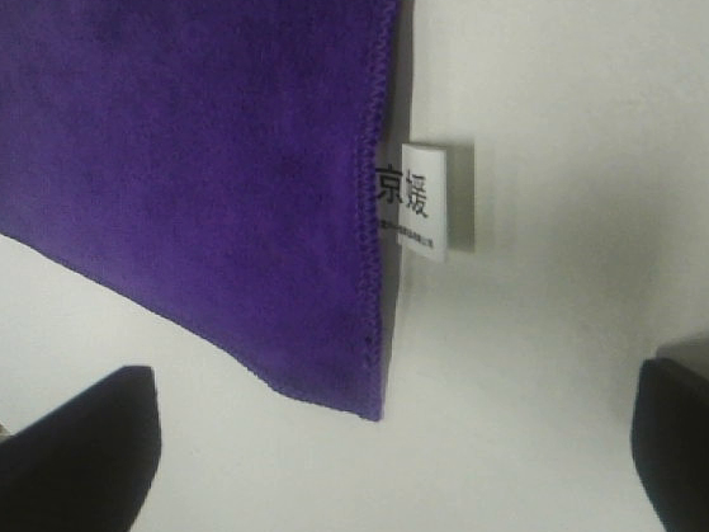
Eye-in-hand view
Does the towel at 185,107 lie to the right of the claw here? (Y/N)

N.

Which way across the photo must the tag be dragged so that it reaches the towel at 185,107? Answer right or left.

left

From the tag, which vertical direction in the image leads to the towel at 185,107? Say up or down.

up

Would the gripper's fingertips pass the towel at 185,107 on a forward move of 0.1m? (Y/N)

Y.

